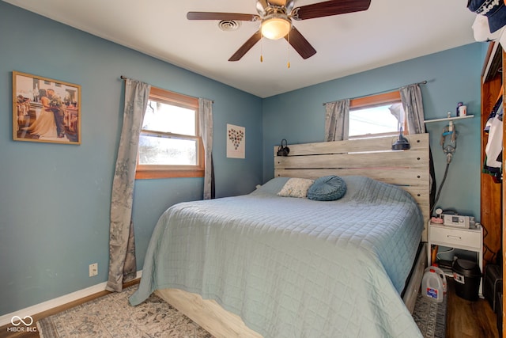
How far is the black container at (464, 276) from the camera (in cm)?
199.2
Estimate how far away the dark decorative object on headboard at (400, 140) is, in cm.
256.8
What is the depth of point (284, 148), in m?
3.71
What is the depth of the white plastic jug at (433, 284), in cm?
203.1
